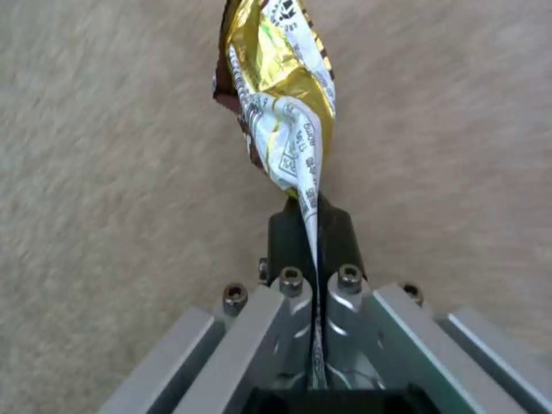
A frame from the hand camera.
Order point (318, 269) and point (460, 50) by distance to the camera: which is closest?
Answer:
point (318, 269)
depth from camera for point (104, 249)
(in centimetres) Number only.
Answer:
16.0
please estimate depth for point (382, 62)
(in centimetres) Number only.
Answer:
17.4
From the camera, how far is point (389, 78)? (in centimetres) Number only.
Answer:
17.3
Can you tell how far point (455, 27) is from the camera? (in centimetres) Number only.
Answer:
17.7
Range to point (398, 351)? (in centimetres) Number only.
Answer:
7.2
